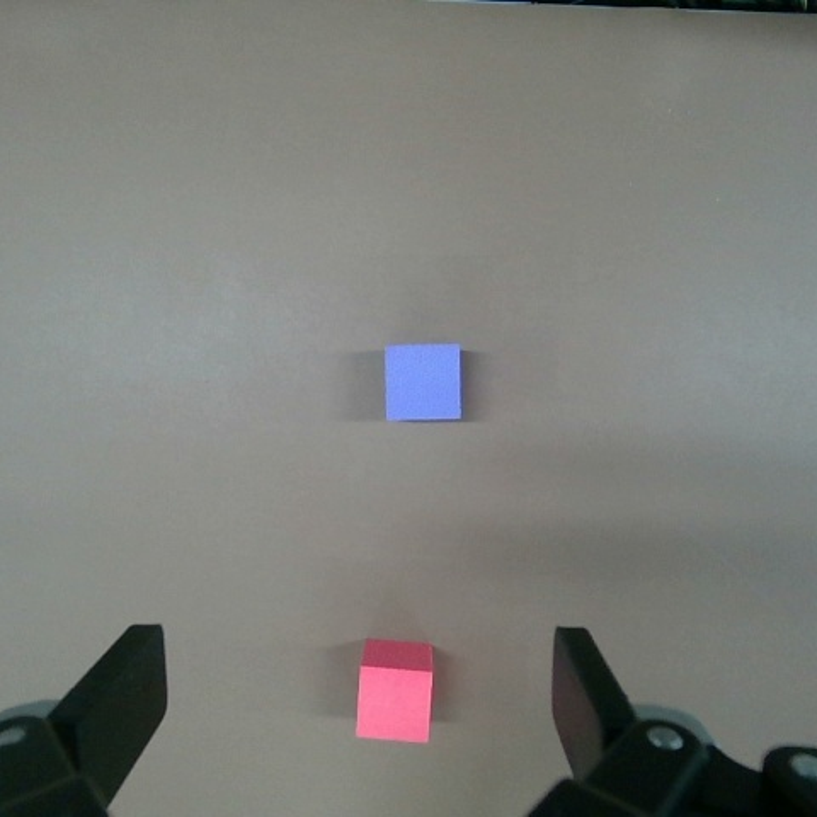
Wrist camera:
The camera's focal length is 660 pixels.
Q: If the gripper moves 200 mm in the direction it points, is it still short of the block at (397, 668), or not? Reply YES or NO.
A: YES
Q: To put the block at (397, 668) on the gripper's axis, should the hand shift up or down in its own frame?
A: down
